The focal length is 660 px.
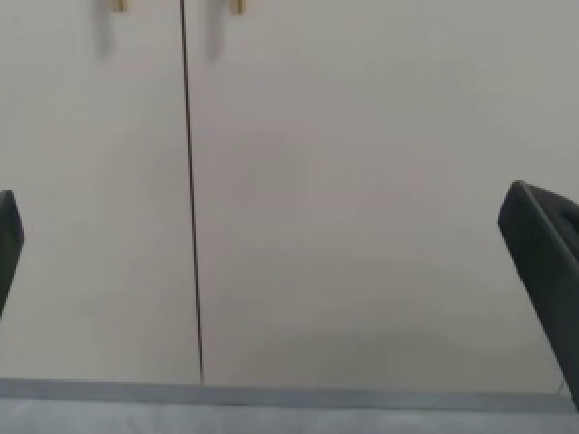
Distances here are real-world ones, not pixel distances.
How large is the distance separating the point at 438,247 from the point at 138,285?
275 mm

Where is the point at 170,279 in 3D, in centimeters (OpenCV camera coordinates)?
(-11.2, 5.8, 60.5)

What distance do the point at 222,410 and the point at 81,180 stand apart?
1.281ft

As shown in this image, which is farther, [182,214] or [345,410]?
[345,410]

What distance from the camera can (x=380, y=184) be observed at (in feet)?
1.83

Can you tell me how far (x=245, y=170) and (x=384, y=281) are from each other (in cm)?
18.4

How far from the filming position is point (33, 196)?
1.742ft

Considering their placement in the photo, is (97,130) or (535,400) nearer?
(97,130)

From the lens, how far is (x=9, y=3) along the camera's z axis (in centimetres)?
43.0

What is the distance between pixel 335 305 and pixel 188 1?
0.33 m

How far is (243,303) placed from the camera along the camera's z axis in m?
0.63

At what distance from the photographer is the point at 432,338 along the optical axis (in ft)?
2.25

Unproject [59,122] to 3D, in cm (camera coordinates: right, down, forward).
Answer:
(-17.6, -7.3, 49.1)

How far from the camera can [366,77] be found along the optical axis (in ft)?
1.62

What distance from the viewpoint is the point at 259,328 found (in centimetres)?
65.6

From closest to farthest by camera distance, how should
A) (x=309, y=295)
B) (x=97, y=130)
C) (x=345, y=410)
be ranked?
(x=97, y=130)
(x=309, y=295)
(x=345, y=410)

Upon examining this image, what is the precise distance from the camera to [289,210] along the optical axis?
56.7cm

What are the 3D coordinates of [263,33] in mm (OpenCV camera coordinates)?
(-20, -128, 466)

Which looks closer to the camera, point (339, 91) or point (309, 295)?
point (339, 91)

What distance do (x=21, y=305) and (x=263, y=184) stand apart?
26.7 centimetres

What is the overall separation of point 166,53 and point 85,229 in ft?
0.59

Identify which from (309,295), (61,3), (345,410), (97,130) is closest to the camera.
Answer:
(61,3)

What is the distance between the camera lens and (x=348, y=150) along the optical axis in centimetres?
53.5
